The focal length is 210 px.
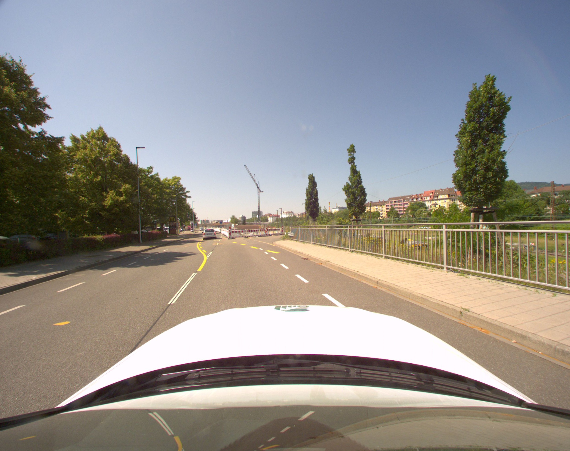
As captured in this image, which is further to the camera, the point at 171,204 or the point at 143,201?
the point at 171,204

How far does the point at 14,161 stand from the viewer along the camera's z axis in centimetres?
921

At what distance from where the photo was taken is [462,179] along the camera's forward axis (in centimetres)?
694

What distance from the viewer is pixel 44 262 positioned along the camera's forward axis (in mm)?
10162

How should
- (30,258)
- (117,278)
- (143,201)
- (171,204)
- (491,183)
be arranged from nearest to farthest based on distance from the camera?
(491,183)
(117,278)
(30,258)
(143,201)
(171,204)

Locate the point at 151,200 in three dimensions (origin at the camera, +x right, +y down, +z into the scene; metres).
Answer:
(-16.72, -2.84, 25.94)

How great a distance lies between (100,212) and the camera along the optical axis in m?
19.0

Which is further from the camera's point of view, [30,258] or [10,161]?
[30,258]

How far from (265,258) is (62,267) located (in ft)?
28.0

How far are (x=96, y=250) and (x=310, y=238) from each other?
15.4m

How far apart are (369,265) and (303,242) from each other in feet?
31.3

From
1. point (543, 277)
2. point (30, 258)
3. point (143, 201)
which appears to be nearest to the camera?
point (543, 277)

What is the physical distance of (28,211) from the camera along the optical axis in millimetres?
10458

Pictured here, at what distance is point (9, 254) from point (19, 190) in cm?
298

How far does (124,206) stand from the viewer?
1921 centimetres

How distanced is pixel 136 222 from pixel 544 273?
93.3ft

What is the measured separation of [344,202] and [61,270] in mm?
13726

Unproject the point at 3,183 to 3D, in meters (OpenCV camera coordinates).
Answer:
(-12.15, -1.71, 9.09)

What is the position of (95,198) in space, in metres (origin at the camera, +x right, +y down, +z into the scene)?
(-17.16, -2.23, 18.92)

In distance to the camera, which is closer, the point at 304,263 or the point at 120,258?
the point at 304,263

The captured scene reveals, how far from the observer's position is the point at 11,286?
19.7ft

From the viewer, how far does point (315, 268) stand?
24.8 feet

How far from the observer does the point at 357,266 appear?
22.7ft
